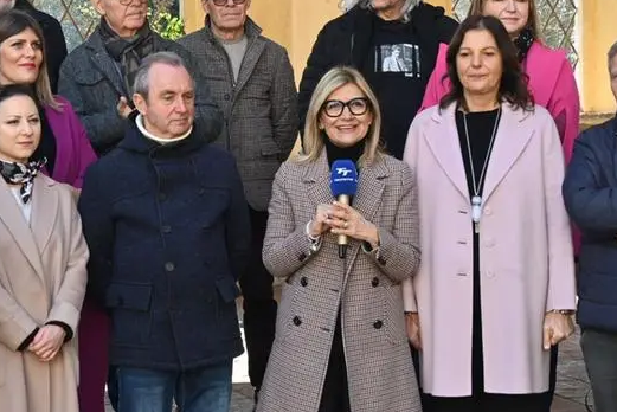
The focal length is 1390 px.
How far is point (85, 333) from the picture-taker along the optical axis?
556 centimetres

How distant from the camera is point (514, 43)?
5642 millimetres

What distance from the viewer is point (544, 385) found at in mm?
5157

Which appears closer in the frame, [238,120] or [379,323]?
[379,323]

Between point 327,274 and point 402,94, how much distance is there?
122 centimetres

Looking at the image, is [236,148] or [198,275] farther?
[236,148]

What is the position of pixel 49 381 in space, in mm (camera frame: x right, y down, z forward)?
(-923, 626, 4952)

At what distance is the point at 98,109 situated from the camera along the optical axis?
5937 millimetres

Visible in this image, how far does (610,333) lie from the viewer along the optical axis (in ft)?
16.9

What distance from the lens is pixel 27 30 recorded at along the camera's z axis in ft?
17.5

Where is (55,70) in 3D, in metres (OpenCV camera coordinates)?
(-1.19, -0.64, 6.52)

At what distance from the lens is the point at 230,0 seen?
20.4ft

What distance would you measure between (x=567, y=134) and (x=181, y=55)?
1.65m

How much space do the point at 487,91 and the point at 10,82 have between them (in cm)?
181

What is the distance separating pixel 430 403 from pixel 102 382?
1.40m

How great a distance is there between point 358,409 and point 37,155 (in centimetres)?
151

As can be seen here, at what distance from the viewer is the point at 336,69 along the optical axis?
16.8 ft

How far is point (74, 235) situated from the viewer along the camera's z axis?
16.5ft

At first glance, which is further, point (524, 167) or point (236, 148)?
point (236, 148)

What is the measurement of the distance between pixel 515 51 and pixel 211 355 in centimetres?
160

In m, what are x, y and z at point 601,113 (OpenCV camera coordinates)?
(2.15, -0.68, 10.30)
